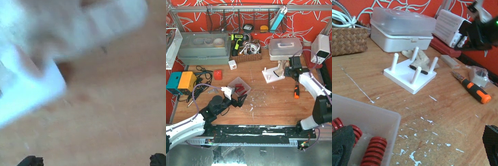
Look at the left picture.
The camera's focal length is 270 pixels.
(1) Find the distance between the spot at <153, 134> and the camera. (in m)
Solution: 0.213 m
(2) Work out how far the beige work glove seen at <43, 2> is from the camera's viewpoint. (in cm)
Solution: 19.8 cm
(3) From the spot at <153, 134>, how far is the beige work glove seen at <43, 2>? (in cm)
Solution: 13.4 cm
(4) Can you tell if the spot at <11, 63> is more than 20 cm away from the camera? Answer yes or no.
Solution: No
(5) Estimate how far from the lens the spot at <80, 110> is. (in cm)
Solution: 21.9 cm
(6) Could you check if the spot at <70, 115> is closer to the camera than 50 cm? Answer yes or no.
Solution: Yes
